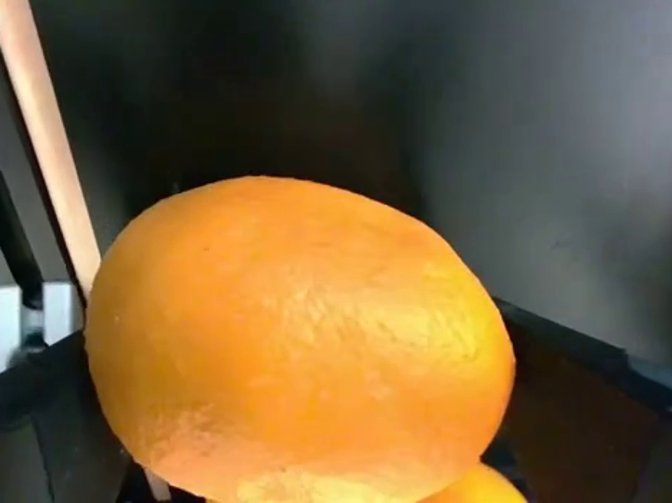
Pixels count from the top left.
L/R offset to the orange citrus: 0.9 cm to the left.
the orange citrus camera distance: 6.7 cm.
